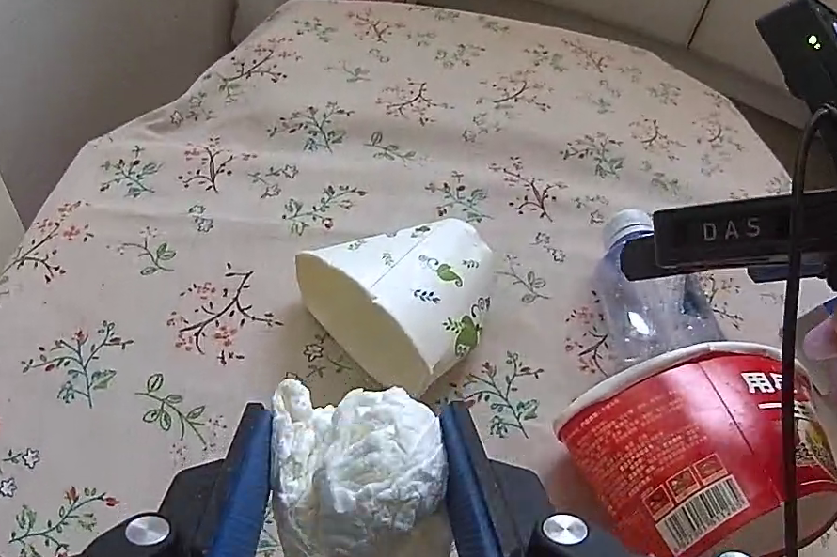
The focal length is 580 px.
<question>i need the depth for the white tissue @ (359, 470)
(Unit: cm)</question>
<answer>10.4 cm</answer>
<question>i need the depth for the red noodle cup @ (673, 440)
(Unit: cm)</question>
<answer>19.5 cm</answer>
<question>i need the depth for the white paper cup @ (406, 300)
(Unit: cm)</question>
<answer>24.9 cm</answer>
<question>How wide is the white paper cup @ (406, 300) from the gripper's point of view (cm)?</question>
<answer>8.1 cm</answer>
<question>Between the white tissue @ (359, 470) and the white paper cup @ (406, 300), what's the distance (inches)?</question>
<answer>5.9 in</answer>
